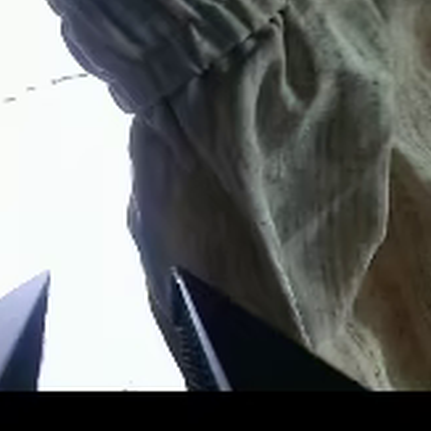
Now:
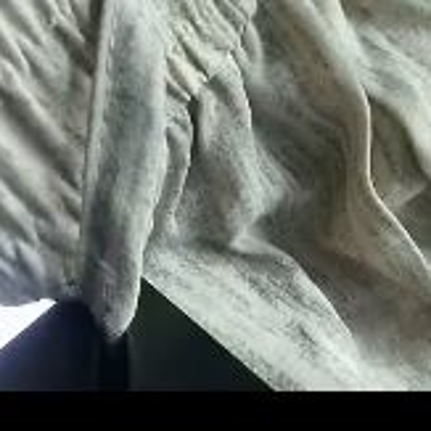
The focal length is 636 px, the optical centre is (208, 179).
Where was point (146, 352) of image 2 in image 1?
on the gripper
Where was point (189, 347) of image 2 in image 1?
on the gripper
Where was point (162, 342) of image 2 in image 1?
on the gripper
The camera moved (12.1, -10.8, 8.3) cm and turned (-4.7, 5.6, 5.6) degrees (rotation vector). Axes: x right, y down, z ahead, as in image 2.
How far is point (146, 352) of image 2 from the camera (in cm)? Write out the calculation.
Match in image 1: it moves with the camera, so can't triangulate
Depth by eye ≈ 11.1 cm
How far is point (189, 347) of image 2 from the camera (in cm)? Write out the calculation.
Match in image 1: it moves with the camera, so can't triangulate
Depth by eye ≈ 11.2 cm
